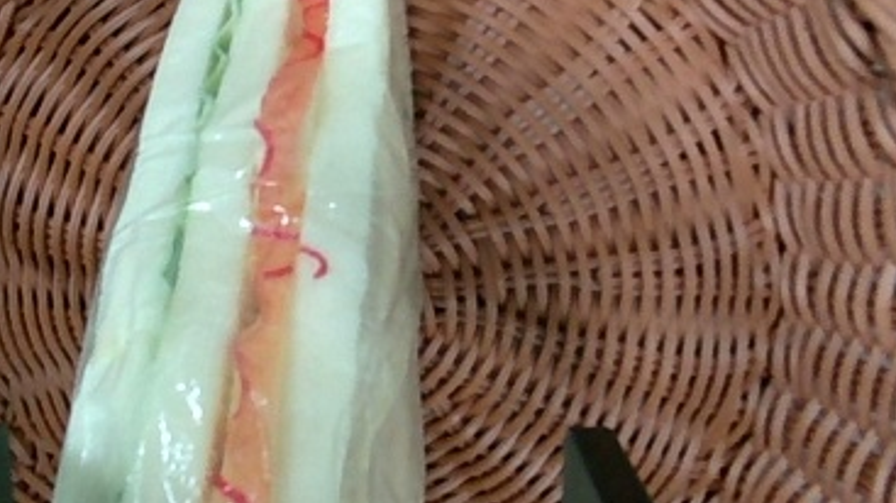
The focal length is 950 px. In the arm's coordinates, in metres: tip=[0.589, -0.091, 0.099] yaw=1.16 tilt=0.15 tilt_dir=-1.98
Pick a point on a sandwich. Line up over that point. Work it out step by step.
Sandwich: at (250, 345)
Where the gripper would land: (295, 440)
Offset right in the image ≈ -0.006 m
Offset up in the image ≈ 0.019 m
Image right, in the arm's axes = (cos(yaw), sin(yaw)) = (cos(1.16), sin(1.16)) = (0.399, 0.917)
Image up, in the arm's axes = (-sin(yaw), cos(yaw)) = (-0.917, 0.399)
Move = offset right × image right + offset up × image up = -0.006 × (0.399, 0.917) + 0.019 × (-0.917, 0.399) = (-0.020, 0.002) m
New position = tip + move = (0.589, -0.091) + (-0.020, 0.002) = (0.569, -0.089) m
Length of the move = √((-0.020)² + 0.002²) = 0.02010 m
Lined up before the move (within 0.02 m)? 0.02010 ≥ 0.02, so no
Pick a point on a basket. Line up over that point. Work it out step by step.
Basket: at (726, 101)
Where the gripper would land: (295, 440)
Offset right in the image ≈ 0.087 m
Offset up in the image ≈ 0.049 m
Image right, in the arm's axes = (cos(yaw), sin(yaw)) = (cos(1.16), sin(1.16)) = (0.399, 0.917)
Image up, in the arm's axes = (-sin(yaw), cos(yaw)) = (-0.917, 0.399)
Move = offset right × image right + offset up × image up = 0.087 × (0.399, 0.917) + 0.049 × (-0.917, 0.399) = (-0.010, 0.099) m
New position = tip + move = (0.589, -0.091) + (-0.010, 0.099) = (0.579, 0.008) m
Length of the move = √((-0.010)² + 0.099²) = 0.100 m
Lined up before the move (within 0.02 m)? 0.100 ≥ 0.02, so no
